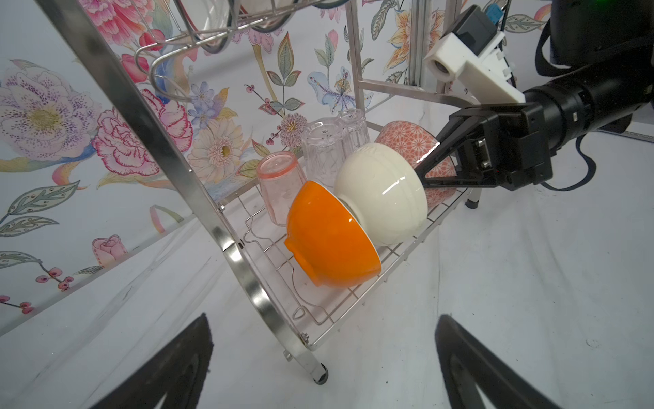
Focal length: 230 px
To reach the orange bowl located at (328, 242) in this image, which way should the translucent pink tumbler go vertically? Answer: Down.
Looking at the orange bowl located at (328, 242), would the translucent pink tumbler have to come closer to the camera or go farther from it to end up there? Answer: Closer.
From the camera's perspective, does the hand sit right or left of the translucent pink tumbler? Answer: Right.
